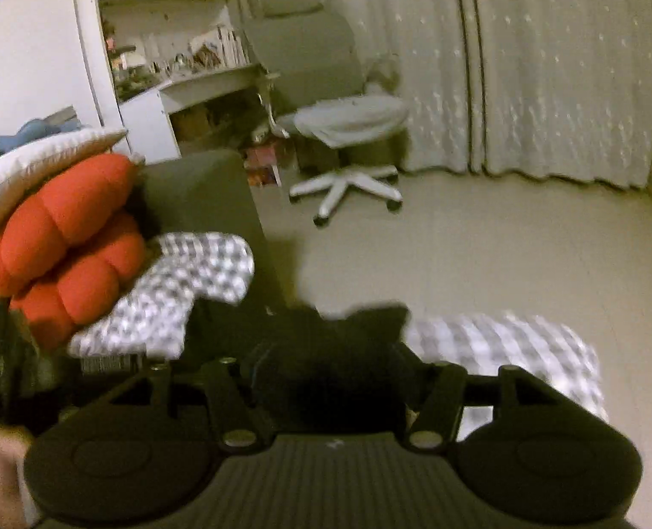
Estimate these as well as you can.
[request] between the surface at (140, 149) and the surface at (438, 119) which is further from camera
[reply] surface at (438, 119)
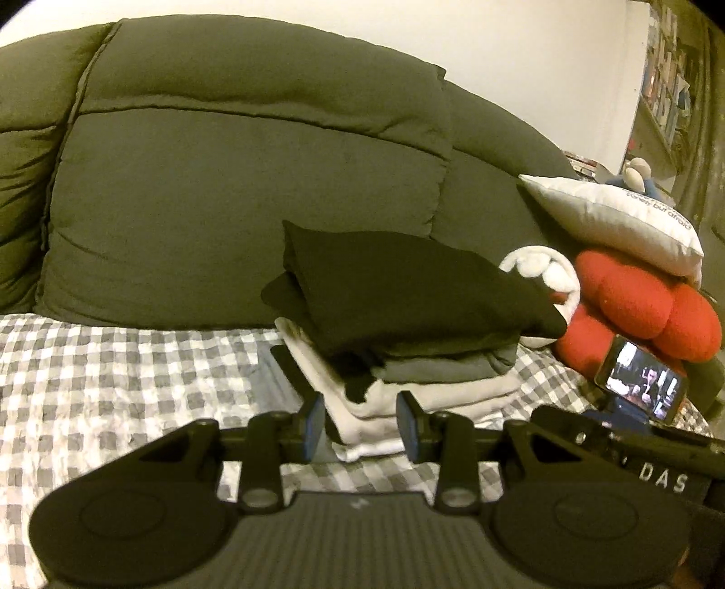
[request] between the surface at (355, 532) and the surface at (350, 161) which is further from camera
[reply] surface at (350, 161)
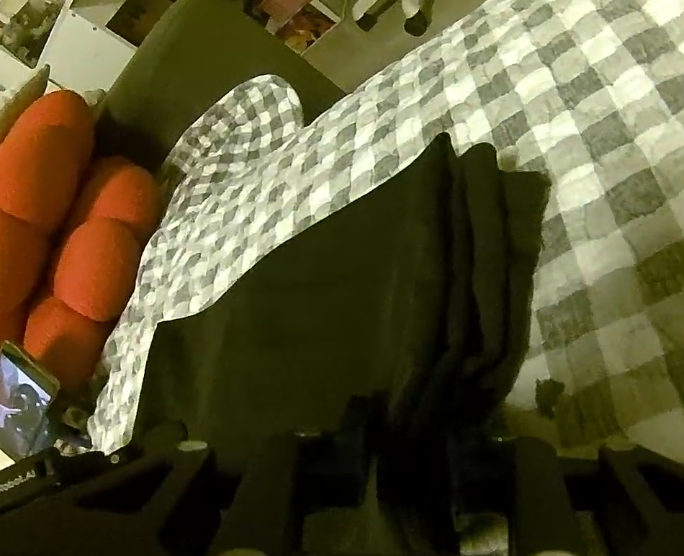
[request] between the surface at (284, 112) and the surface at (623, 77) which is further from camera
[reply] surface at (284, 112)
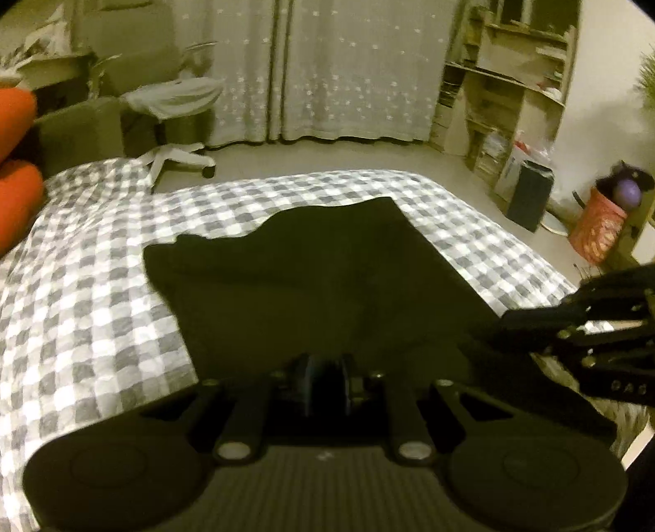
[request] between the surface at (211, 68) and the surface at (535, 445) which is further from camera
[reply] surface at (211, 68)
